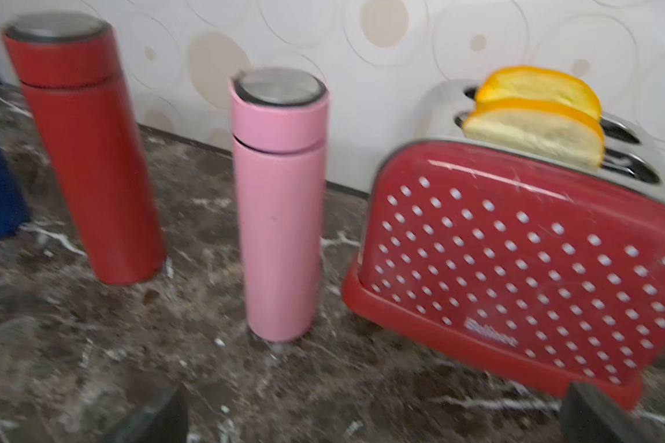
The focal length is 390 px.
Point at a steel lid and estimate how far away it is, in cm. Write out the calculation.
Location: (265, 85)
Opposite edges: (234, 86), (325, 86)
Span in pixels = 325 - 234 = 91 px
Actual span ~ 5.6 cm
Distance = focal length * actual span / span in pixels = 390 * 5.6 / 91 = 24.0 cm
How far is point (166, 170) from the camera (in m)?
0.518
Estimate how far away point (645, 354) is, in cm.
29.7
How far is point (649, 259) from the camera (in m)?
0.258
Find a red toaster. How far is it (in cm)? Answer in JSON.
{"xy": [531, 264], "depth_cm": 28.6}
